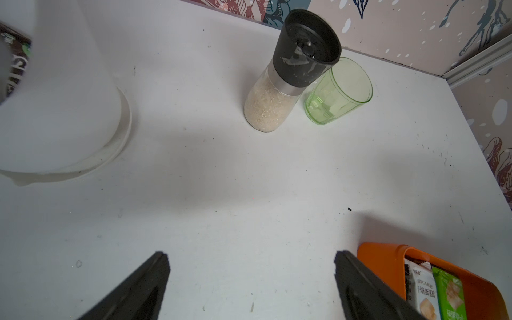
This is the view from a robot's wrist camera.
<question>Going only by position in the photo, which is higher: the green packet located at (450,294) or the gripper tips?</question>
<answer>the gripper tips</answer>
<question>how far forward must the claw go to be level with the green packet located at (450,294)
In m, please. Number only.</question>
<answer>0.068</answer>
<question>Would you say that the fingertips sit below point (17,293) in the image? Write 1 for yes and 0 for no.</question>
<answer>0</answer>
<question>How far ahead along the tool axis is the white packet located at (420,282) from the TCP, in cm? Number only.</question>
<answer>7.0</answer>
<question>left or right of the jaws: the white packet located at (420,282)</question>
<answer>right</answer>
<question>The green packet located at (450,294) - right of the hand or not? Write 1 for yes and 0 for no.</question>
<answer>1</answer>
